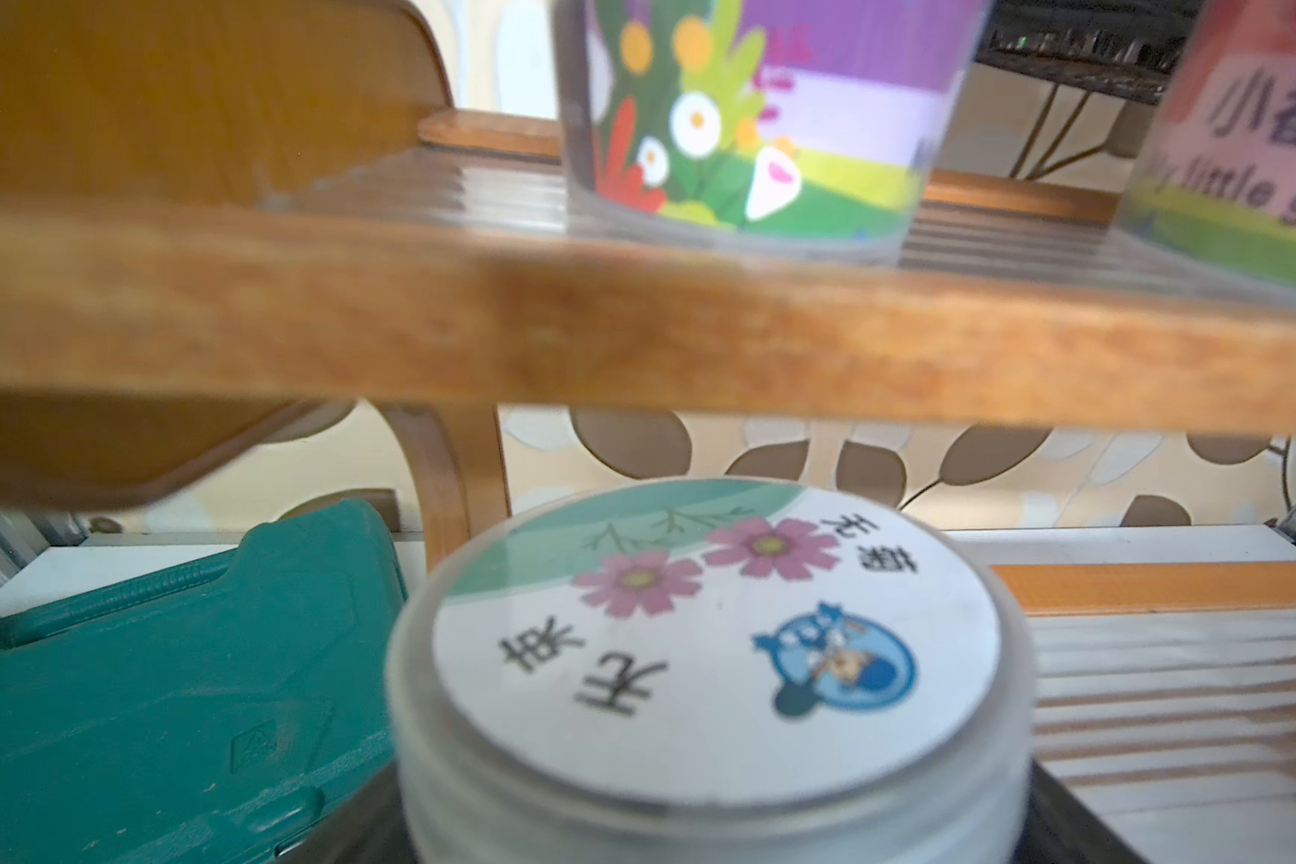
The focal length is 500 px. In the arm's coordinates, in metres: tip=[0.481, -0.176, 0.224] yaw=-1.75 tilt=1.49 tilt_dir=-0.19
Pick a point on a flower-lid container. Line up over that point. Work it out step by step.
Flower-lid container: at (714, 679)
Going straight down, the gripper lands at: (716, 730)
Error right in the image: about -0.006 m
Error up in the image: about -0.018 m (as if seen from straight overhead; perspective puts the point's pixel above the landing spot)
Image right, in the arm's axes = (cos(yaw), sin(yaw)) = (cos(-1.75), sin(-1.75)) = (-0.178, -0.984)
Image up, in the arm's axes = (-sin(yaw), cos(yaw)) = (0.984, -0.178)
Move = error right * image right + error up * image up = -0.006 * (-0.178, -0.984) + (-0.018) * (0.984, -0.178) = (-0.017, 0.009) m
Target = tip + move = (0.481, -0.176) + (-0.017, 0.009) = (0.464, -0.167) m
Distance to move = sqrt((-0.017)^2 + 0.009^2) = 0.019 m
Lined up before the move (within 0.02 m)? 0.019 < 0.02, so yes
